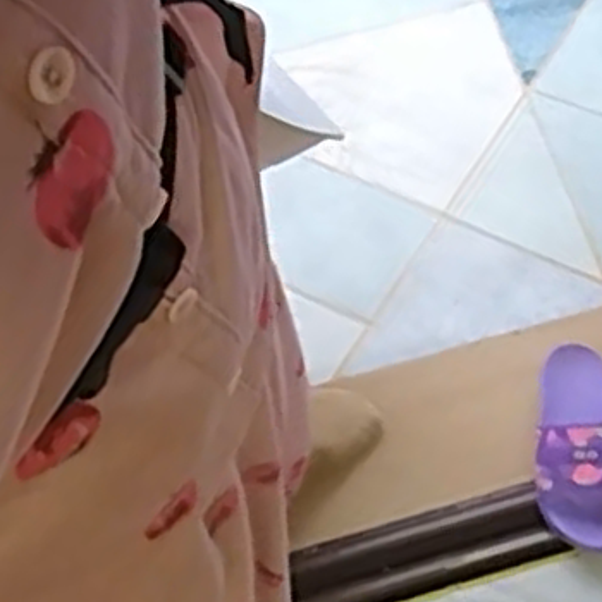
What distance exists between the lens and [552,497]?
115.1 cm

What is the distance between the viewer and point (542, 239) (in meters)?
1.41

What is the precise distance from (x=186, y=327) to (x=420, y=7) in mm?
1400

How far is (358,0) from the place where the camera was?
1.74m

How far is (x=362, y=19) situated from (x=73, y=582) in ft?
4.64

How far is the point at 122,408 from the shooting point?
1.249ft

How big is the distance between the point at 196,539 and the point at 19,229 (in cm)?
29.4

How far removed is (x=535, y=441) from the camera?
1.22 m

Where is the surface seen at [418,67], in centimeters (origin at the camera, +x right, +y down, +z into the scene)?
(18.0, -35.9, 163.9)

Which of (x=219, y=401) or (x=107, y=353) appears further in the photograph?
(x=219, y=401)

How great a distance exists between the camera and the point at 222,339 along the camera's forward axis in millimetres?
410

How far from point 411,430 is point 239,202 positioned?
0.87m

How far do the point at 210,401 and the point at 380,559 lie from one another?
814 mm

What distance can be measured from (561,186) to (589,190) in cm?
3.8

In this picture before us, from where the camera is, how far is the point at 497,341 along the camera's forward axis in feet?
4.28

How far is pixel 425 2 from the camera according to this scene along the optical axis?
168.5 centimetres

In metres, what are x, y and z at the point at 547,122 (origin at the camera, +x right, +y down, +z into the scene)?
(0.352, -0.253, 1.510)

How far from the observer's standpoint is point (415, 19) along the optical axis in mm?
1678

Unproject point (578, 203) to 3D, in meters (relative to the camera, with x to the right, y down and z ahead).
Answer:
(0.373, -0.129, 1.426)
